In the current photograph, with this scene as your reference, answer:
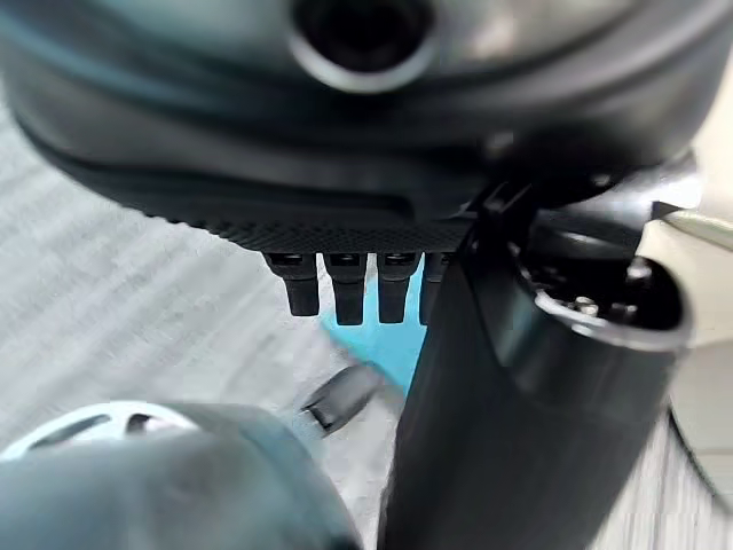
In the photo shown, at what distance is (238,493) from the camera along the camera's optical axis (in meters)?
0.12

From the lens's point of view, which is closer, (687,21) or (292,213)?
(687,21)

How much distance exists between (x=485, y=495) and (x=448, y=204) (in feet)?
0.19

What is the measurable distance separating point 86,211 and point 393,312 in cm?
67.7

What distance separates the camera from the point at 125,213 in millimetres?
606

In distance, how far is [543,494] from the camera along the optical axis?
6.5 cm

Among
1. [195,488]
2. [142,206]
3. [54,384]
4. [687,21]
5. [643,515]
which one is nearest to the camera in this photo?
[687,21]

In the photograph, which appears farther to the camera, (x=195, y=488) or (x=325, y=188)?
(x=195, y=488)

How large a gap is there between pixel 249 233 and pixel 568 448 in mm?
77

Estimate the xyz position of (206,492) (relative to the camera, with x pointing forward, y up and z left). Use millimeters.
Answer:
(113, -66, 57)

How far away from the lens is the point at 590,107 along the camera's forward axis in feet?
0.16

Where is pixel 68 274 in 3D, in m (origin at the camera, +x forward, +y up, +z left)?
(0.554, 0.023, 0.503)

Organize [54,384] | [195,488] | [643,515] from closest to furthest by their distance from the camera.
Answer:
[195,488] → [54,384] → [643,515]

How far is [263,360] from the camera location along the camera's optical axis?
0.59 m

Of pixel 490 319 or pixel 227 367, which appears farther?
pixel 227 367

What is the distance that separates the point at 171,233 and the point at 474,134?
27.06 inches

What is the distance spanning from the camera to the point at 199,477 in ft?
0.38

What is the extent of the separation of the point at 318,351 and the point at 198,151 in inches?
22.98

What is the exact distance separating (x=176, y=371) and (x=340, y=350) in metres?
0.26

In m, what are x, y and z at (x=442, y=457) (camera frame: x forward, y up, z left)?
(0.074, -0.036, -0.013)

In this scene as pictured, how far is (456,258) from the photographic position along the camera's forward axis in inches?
2.80

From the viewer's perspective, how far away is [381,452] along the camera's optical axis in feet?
1.95

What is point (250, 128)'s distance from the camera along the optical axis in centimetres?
5.1
